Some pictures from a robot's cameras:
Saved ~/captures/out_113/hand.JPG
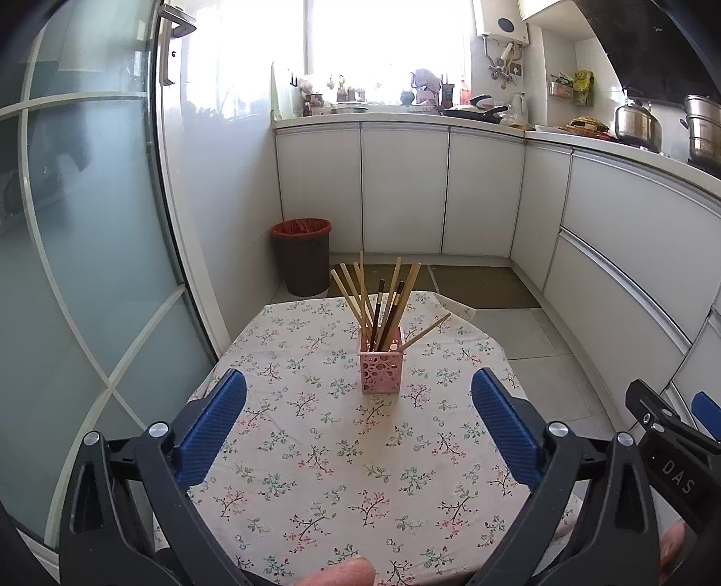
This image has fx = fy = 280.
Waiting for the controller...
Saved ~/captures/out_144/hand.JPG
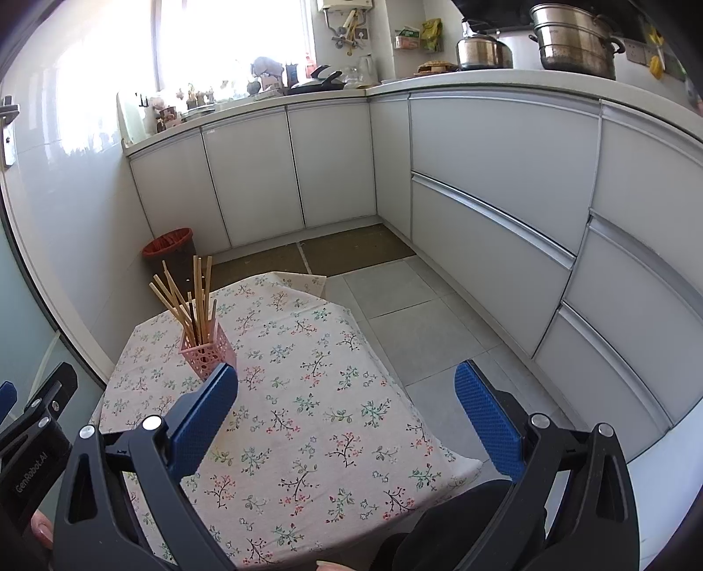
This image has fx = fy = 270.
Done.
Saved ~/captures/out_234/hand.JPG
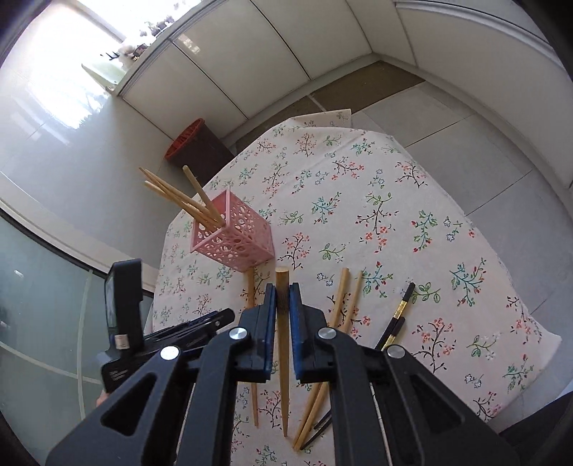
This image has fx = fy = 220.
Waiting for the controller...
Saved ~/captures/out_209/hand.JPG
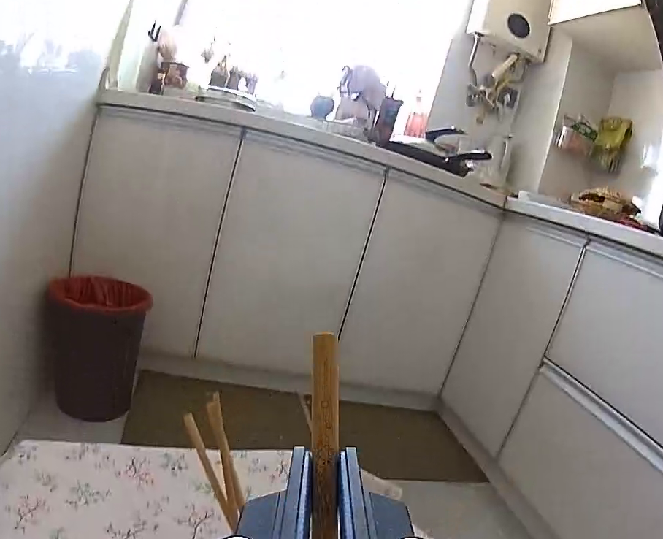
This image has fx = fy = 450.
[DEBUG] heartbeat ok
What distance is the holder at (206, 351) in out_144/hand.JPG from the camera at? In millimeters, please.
408 mm
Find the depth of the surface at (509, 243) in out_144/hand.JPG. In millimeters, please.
610 mm
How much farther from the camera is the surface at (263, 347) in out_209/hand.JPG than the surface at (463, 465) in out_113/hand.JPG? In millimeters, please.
945 mm
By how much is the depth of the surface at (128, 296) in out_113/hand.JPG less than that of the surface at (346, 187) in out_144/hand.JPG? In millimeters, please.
1022 mm
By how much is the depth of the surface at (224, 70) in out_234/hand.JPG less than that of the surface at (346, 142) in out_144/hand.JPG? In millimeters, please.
372 mm
